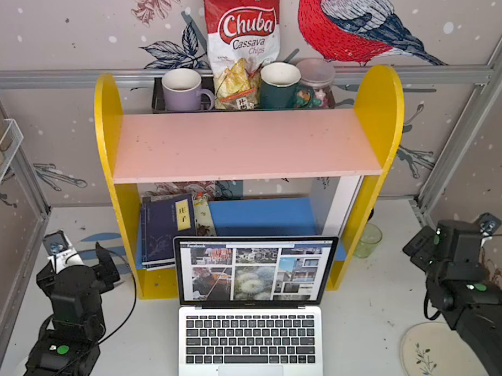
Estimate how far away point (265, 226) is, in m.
0.984
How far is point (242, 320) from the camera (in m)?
0.855
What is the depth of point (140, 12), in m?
0.871
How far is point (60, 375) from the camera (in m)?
0.530
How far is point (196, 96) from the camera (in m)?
0.836
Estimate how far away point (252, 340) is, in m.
0.854
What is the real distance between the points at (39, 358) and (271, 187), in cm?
88.2
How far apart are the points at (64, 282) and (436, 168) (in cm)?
109.3
